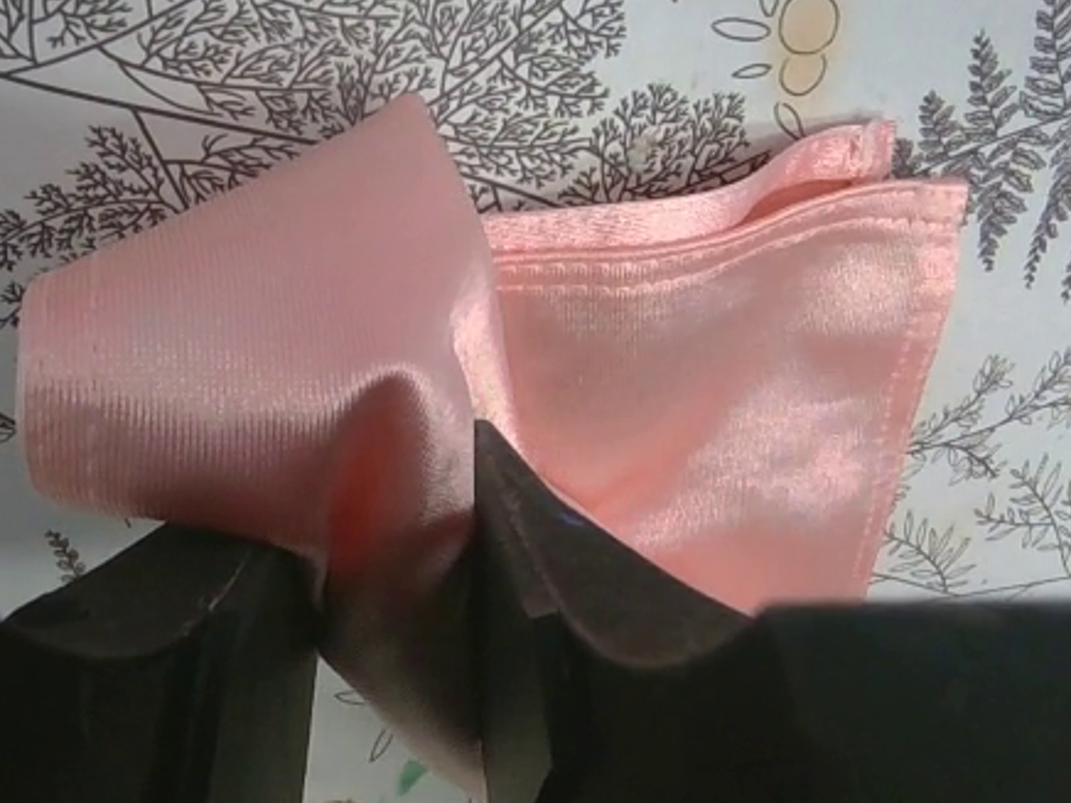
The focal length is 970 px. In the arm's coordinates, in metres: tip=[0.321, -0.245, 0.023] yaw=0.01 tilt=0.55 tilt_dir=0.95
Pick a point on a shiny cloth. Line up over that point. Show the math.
Shiny cloth: at (276, 367)
Going straight down, the gripper lands at: (380, 419)
Error right in the picture ≈ -0.024 m
Error up in the picture ≈ 0.030 m
Picture right, in the arm's axes = (cos(yaw), sin(yaw)) = (cos(0.01), sin(0.01)) = (1.000, 0.010)
Picture up, in the arm's axes = (-sin(yaw), cos(yaw)) = (-0.010, 1.000)
Move = error right × picture right + error up × picture up = -0.024 × (1.000, 0.010) + 0.030 × (-0.010, 1.000) = (-0.024, 0.030) m
New position = tip + move = (0.321, -0.245) + (-0.024, 0.030) = (0.297, -0.215) m
Length of the move = √((-0.024)² + 0.030²) = 0.038 m
Already lined up (within 0.02 m)? 0.038 ≥ 0.02, so no
